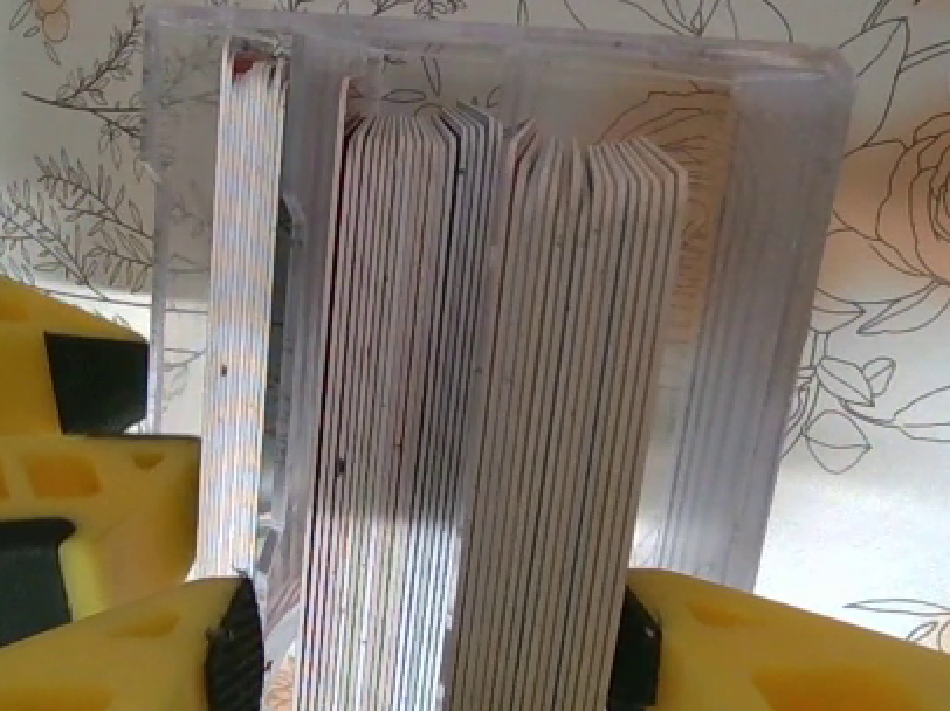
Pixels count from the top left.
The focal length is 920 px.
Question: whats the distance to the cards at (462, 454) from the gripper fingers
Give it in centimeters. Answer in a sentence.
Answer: Measured from the fingertips, the cards at (462, 454) is 1.6 cm away.

